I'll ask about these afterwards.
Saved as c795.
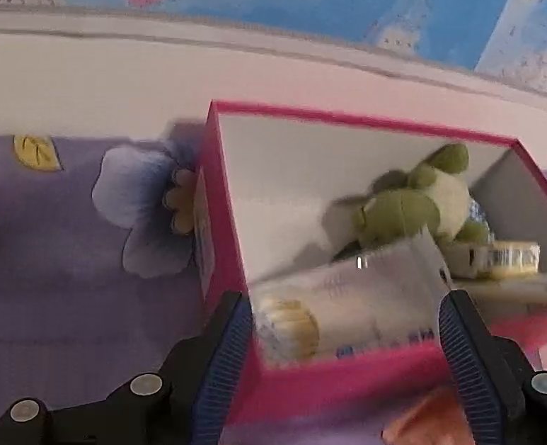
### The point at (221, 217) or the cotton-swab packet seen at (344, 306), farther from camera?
The cotton-swab packet seen at (344, 306) is the more distant one.

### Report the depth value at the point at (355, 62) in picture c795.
About 0.313 m from the camera.

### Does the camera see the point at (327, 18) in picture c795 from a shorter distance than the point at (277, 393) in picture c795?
Nope

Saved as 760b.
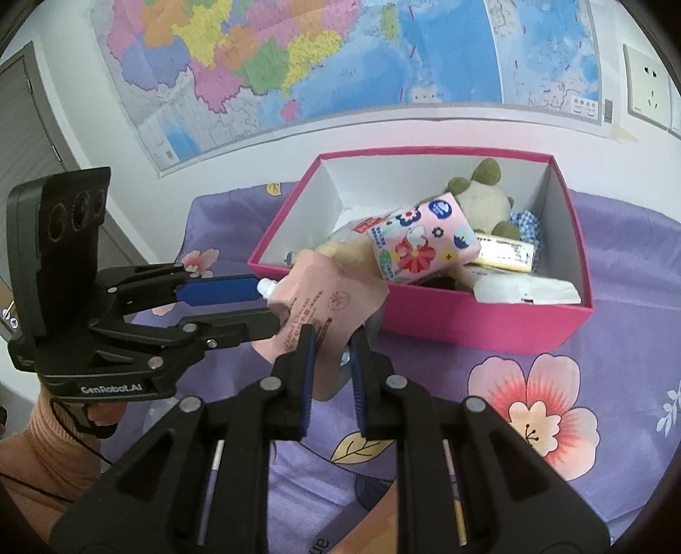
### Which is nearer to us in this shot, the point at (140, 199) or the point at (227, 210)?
Should be the point at (227, 210).

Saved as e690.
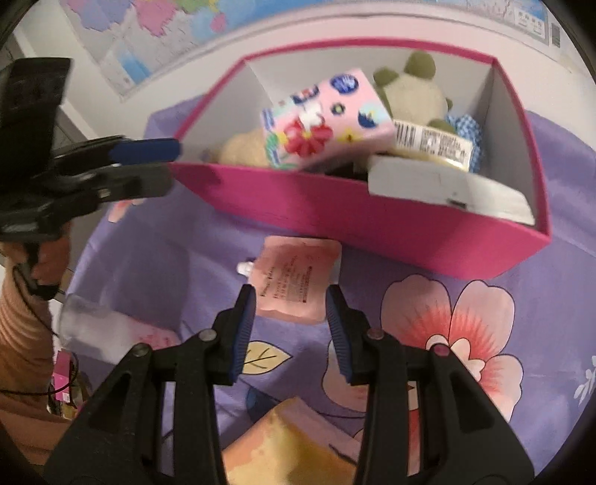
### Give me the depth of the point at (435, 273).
Somewhere near 0.145 m.

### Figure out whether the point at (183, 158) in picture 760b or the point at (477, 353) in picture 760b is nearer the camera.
The point at (477, 353) in picture 760b, it seems.

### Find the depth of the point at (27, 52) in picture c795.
Its depth is about 0.250 m.

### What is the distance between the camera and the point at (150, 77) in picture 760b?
Around 0.335 m.

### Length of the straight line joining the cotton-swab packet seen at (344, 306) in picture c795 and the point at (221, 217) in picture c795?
That's roughly 0.098 m.

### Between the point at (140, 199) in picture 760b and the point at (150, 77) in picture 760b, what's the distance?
They're about 0.592 m apart.

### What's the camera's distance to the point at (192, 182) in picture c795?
Roughly 0.319 m.

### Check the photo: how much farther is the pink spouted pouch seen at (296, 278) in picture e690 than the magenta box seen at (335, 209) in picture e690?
That's about 0.037 m.

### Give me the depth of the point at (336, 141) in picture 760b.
I'd say 0.333 m.

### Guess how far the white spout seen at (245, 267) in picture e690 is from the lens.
Close to 0.193 m.

